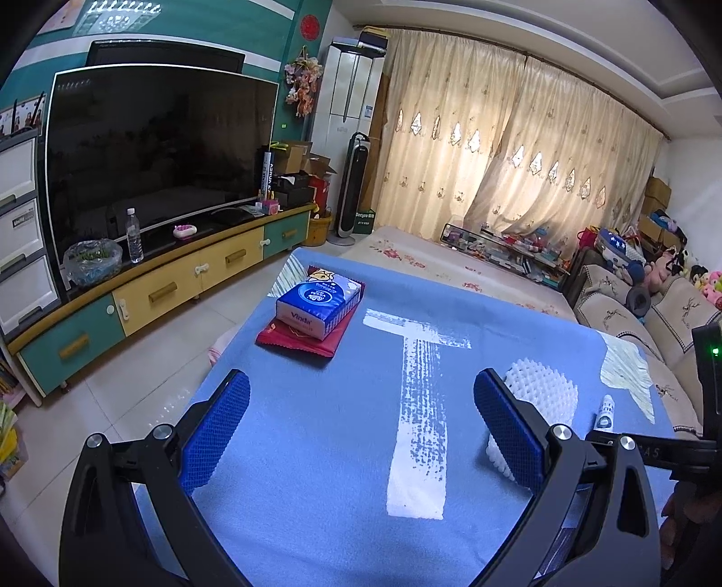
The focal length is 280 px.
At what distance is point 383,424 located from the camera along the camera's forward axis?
0.184 meters

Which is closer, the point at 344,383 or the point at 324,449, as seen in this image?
the point at 324,449

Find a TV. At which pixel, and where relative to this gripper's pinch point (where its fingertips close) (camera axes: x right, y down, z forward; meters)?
[153, 153], offset (-0.971, -0.718, 0.779)

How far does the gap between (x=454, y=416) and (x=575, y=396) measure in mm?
144

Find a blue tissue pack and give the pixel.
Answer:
[318, 302]

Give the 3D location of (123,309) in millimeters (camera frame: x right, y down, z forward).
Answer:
(-968, 46, 842)

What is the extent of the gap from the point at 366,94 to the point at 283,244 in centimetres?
150.6

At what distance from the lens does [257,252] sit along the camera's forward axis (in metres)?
1.590

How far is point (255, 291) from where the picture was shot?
1504mm

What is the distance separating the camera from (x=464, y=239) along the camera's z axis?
2.366 meters

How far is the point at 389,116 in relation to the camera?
229.5 centimetres

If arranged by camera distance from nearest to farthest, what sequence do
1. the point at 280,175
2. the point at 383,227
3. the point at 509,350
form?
1. the point at 509,350
2. the point at 280,175
3. the point at 383,227

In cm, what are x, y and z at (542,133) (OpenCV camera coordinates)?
(171.1, -152.2, 181.7)

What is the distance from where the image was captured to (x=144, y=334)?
3.373ft

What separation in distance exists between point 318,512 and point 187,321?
1.339m

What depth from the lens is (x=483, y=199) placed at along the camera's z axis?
94.64 inches

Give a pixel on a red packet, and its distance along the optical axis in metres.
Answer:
[293,337], 0.238 metres

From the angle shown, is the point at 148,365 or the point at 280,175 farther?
the point at 280,175

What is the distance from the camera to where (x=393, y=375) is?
227mm

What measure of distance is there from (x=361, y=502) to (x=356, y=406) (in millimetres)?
75
